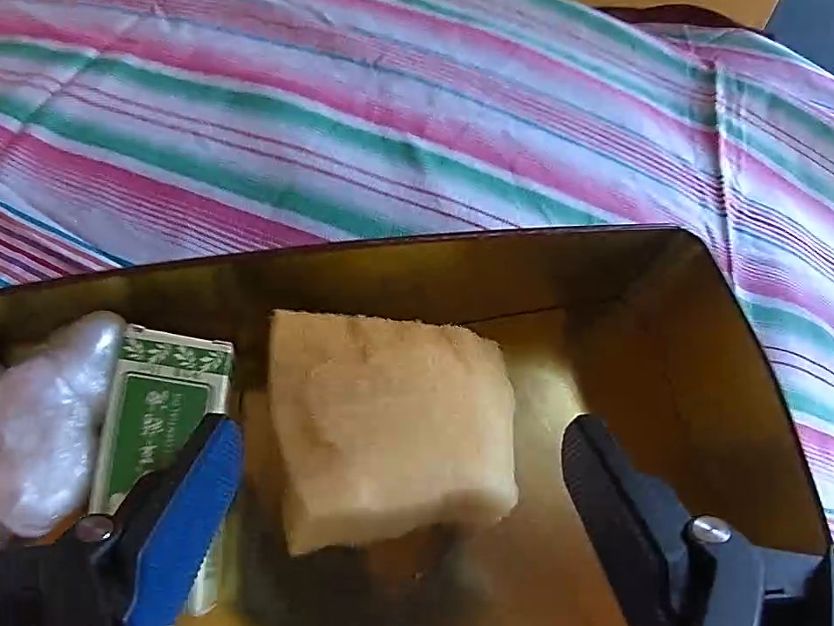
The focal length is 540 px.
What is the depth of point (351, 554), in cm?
14.2
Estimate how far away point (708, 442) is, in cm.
16.7
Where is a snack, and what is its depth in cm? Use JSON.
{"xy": [390, 419], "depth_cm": 13.1}
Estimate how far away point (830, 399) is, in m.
0.199
